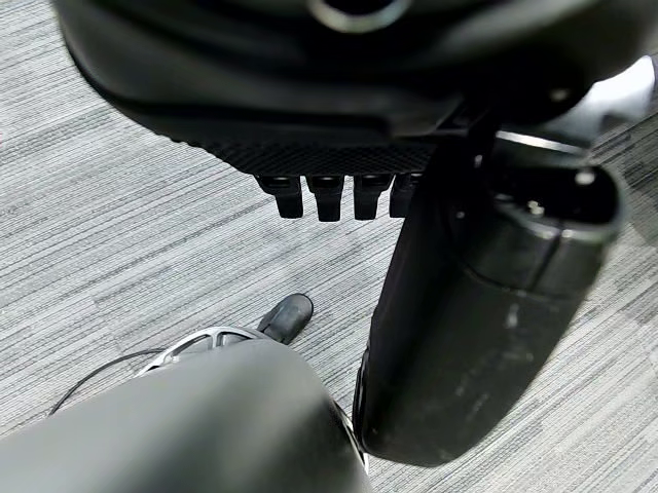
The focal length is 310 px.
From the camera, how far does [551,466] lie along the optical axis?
65.0cm

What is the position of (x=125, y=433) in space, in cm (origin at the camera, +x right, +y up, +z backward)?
(-6.1, -5.0, -8.8)

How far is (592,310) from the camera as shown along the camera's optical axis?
70.8 centimetres

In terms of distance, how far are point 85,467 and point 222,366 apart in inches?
2.08

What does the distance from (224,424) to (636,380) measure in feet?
3.168

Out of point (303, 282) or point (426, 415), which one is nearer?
point (426, 415)

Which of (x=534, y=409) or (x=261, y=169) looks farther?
(x=534, y=409)

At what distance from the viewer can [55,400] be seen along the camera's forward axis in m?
0.518

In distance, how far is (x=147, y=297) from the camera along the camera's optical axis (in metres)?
0.561

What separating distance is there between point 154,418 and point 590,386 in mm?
877

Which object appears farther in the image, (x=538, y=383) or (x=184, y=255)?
(x=538, y=383)

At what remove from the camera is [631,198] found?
0.757 meters

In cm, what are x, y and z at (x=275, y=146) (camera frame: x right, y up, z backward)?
(-1.5, 2.4, -6.7)

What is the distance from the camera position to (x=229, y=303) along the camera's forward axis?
0.583 m

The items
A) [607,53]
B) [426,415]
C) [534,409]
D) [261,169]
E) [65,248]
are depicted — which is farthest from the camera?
[534,409]

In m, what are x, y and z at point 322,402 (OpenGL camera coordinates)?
(-0.007, -0.051, -0.109)

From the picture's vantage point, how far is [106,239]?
0.560 m

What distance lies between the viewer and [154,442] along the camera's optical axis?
84 millimetres

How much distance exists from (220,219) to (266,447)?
0.568 m

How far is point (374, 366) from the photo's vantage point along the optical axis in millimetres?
71

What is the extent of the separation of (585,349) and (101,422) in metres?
0.872

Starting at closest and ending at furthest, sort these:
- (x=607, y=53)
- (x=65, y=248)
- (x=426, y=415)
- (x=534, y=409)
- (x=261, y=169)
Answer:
1. (x=607, y=53)
2. (x=426, y=415)
3. (x=261, y=169)
4. (x=65, y=248)
5. (x=534, y=409)

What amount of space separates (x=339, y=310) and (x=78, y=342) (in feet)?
1.491
